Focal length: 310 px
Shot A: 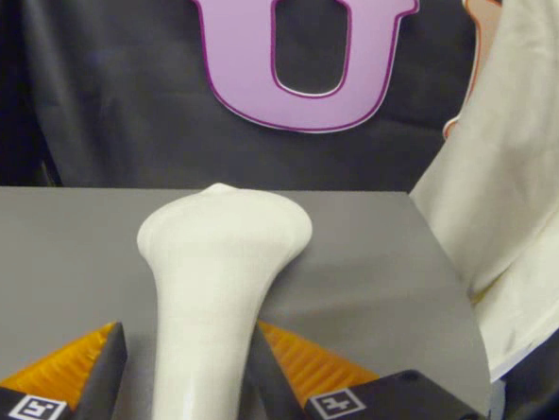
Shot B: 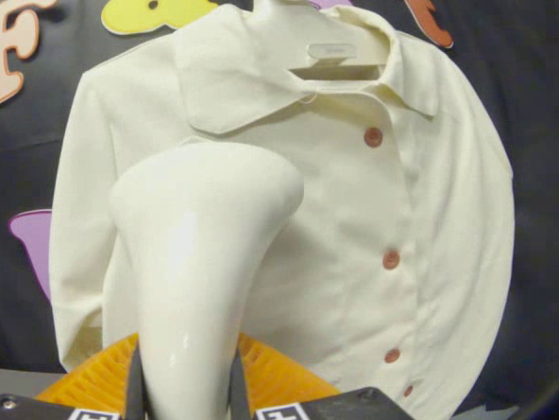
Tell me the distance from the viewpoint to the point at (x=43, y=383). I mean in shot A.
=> Around 6.5 centimetres.
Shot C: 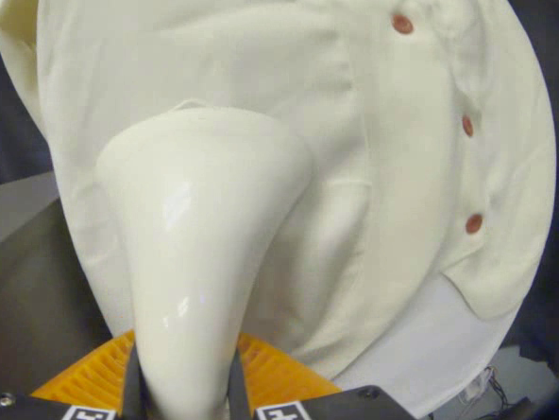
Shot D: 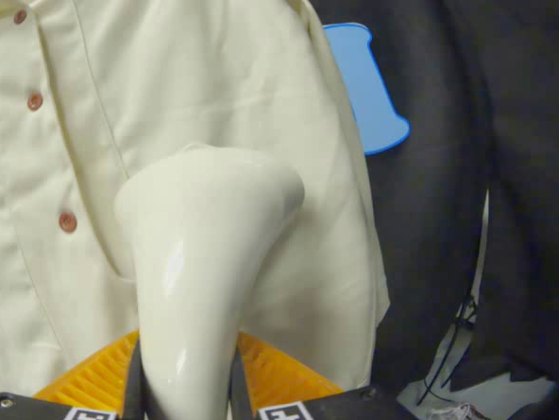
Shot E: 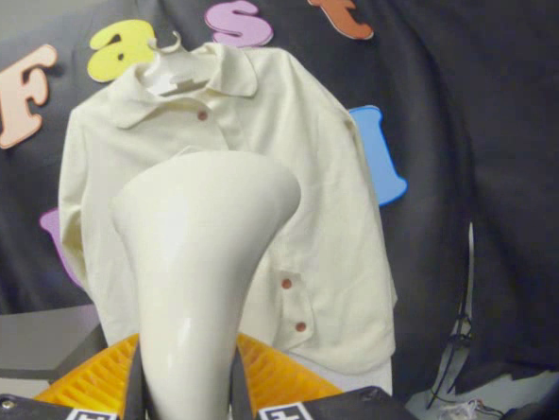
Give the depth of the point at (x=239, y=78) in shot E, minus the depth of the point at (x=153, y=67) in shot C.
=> 22.4 centimetres.
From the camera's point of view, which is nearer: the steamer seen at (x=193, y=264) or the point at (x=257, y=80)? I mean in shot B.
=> The steamer seen at (x=193, y=264).
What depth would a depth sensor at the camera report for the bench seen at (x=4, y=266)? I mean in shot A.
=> Around 16.9 centimetres.
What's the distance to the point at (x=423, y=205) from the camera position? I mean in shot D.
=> Around 57.5 centimetres.
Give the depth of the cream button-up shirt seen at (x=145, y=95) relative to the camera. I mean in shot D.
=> Around 16.3 centimetres.
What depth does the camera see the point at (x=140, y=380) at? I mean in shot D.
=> Around 8.7 centimetres.
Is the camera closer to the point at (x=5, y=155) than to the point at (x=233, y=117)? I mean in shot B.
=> No.
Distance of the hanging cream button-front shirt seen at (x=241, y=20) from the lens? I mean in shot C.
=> Around 13.5 centimetres.
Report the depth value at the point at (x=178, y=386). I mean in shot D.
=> Around 8.9 centimetres.
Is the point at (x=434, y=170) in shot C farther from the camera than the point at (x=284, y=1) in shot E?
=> No.
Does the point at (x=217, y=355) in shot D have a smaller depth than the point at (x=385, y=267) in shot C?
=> Yes.
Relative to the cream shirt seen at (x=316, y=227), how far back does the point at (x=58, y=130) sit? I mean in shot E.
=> Around 22.3 centimetres.
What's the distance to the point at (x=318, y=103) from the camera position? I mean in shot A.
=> Around 45.4 centimetres.
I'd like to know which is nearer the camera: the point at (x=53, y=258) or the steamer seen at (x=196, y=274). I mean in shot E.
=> The steamer seen at (x=196, y=274).
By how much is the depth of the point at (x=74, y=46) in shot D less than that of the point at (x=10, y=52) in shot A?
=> 9.4 centimetres.
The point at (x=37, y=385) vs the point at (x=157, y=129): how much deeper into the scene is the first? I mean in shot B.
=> Around 7.2 centimetres.
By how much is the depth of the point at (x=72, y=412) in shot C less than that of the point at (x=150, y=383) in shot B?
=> 3.9 centimetres.
